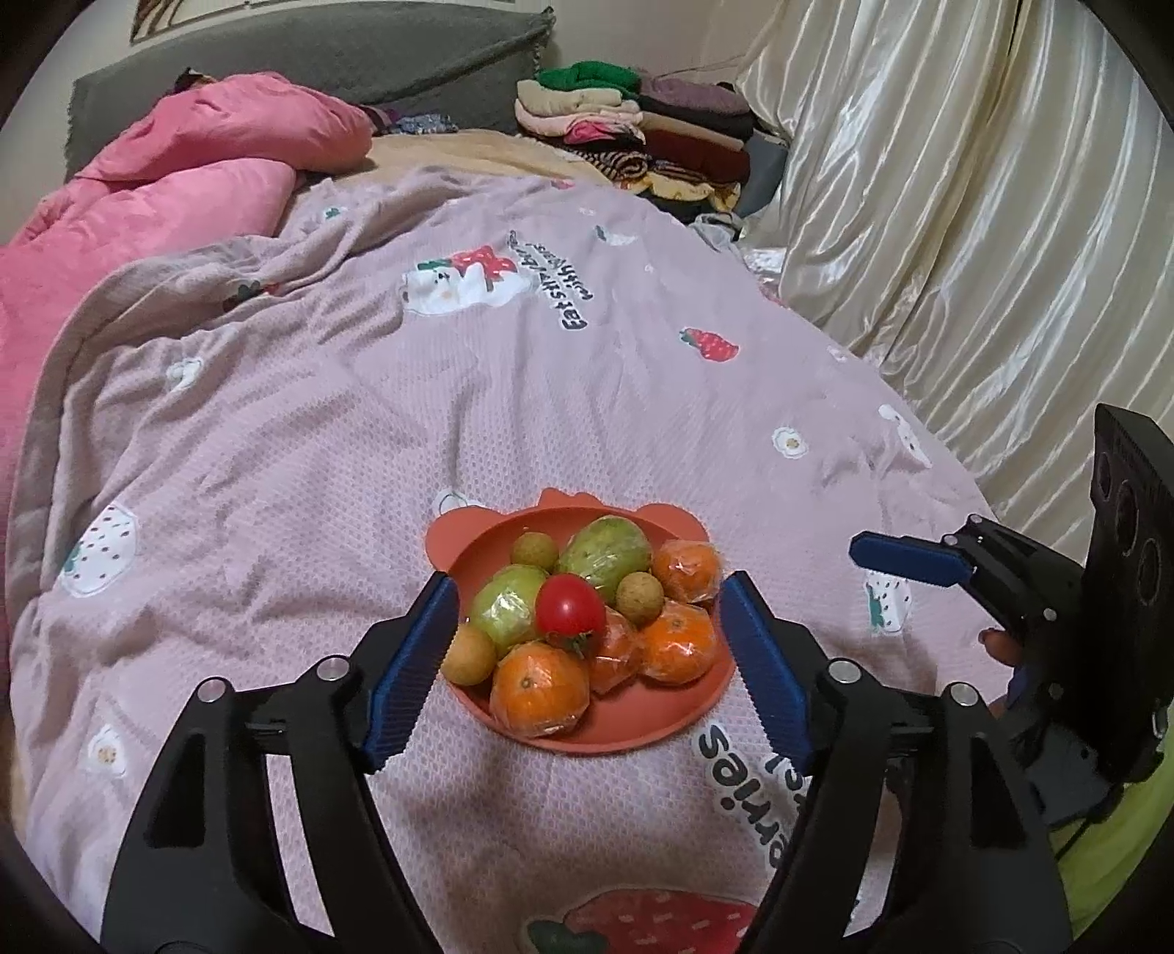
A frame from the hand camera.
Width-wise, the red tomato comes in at 3 cm.
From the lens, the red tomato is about 17 cm away.
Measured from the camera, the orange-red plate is 22 cm away.
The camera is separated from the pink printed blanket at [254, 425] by 22 cm.
